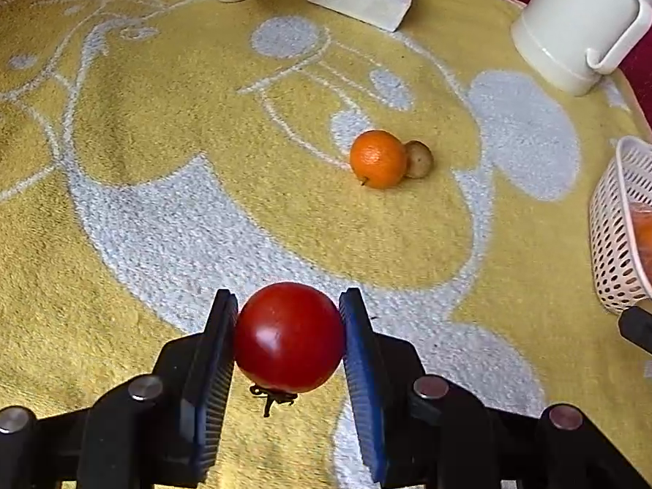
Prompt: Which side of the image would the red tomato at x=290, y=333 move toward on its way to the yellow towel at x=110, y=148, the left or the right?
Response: left

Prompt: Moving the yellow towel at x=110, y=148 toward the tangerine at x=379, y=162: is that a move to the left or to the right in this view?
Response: right

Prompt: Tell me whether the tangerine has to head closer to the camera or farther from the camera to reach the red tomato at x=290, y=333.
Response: closer

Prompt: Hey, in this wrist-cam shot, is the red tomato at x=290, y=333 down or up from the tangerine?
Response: down

